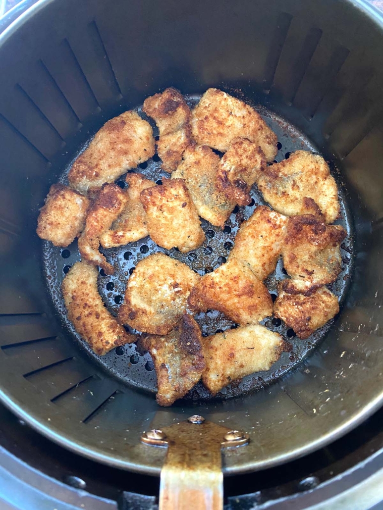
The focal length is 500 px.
width of the pile of fried nuggets (cm) = 18
3D distance between the pile of fried nuggets at (182, 231) and the fried fish piece at (101, 224) (cm) = 5
the pile of fried nuggets range from camera (cm) = 31
distance from camera to the fried fish piece at (101, 224) (cm) = 31
